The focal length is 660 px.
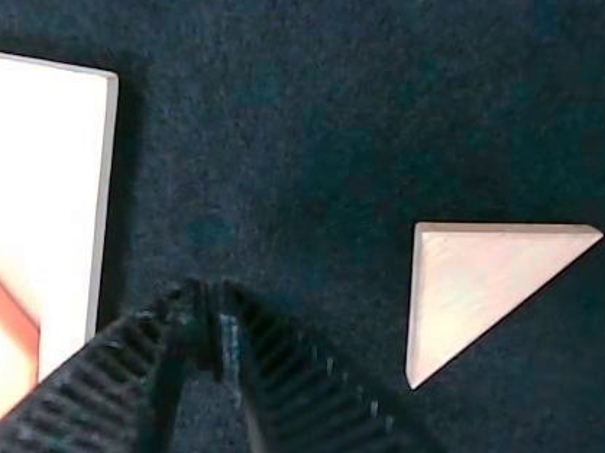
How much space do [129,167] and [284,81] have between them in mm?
37

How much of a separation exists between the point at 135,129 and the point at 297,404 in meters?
0.066

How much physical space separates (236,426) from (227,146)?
6.6 centimetres

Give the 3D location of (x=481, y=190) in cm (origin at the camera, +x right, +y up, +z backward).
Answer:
(3.7, 0.8, -13.9)

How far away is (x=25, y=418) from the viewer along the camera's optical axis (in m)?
0.091

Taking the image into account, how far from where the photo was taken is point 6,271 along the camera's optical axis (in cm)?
13.9

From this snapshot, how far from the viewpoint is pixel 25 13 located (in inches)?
4.89

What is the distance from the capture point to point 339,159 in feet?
0.446

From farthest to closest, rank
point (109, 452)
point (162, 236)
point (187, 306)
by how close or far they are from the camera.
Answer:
point (162, 236), point (187, 306), point (109, 452)

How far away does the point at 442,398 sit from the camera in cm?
15.4

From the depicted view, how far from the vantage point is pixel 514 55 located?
131 millimetres

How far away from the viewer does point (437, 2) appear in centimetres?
12.8

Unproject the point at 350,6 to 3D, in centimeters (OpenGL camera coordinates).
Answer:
(0.9, 4.2, -12.7)

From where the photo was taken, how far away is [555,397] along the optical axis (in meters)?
0.154

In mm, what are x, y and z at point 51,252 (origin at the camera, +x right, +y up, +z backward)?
(-54, -6, -138)

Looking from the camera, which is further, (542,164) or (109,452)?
(542,164)

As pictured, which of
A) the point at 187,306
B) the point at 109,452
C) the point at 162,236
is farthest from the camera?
the point at 162,236

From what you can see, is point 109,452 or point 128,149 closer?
point 109,452

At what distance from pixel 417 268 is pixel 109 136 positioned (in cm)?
6.9

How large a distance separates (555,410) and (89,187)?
115mm

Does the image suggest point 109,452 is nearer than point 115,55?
Yes

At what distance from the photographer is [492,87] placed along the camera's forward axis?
0.133 m

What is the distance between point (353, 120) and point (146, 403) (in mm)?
69
